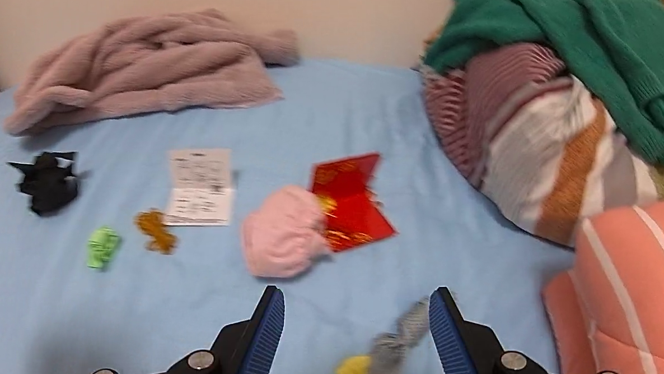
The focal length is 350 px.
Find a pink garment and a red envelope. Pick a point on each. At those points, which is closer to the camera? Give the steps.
Pink garment: at (171, 61), depth ≈ 54.9 cm
Red envelope: at (355, 221), depth ≈ 43.0 cm
Depths: 43.0 < 54.9
Closer: red envelope
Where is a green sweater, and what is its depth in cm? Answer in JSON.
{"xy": [629, 49], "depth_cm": 31.0}
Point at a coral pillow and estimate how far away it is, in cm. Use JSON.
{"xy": [635, 274], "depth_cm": 20.9}
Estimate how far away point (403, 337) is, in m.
0.32
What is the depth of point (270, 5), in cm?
66.9
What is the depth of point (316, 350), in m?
0.31
